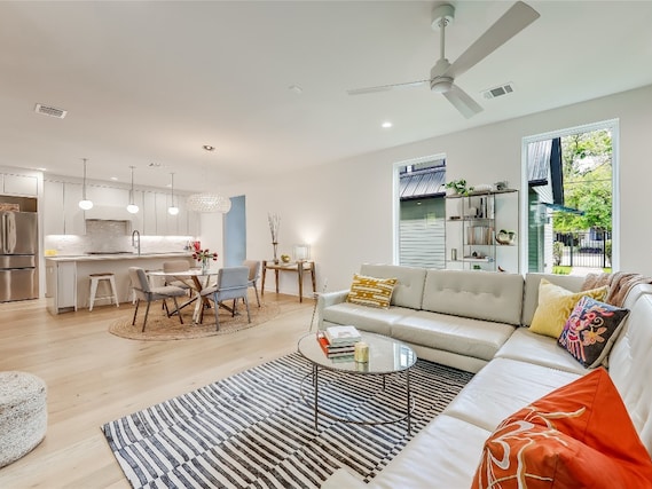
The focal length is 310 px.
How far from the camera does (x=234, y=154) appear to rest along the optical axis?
5269 mm

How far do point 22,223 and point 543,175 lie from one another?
905cm

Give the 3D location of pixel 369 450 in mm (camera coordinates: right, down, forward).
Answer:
(253, 1183, 1758)

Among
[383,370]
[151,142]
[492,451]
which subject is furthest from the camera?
[151,142]

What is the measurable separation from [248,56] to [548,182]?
3.81 metres

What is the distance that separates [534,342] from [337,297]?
1923 mm

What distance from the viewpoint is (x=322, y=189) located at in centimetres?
600

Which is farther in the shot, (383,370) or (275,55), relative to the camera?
(275,55)

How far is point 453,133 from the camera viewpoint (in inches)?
171

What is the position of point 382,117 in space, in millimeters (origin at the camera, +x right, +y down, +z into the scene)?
(700, -1572, 3775)

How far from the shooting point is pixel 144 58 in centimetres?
258

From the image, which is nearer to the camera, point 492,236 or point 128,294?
point 492,236

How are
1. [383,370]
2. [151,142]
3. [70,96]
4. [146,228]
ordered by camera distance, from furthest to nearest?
[146,228], [151,142], [70,96], [383,370]

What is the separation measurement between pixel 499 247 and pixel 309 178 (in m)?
3.70

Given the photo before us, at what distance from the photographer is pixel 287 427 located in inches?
78.3

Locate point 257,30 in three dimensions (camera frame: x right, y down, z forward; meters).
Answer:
(-0.49, -1.54, 2.23)

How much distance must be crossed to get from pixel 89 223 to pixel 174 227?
1.82 meters

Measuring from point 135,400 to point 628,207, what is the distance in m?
4.92

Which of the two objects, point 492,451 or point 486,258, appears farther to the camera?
point 486,258

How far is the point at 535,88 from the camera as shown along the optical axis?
3036 millimetres

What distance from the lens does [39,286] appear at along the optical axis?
6.47 meters

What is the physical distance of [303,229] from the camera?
637cm

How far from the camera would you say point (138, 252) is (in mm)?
7933
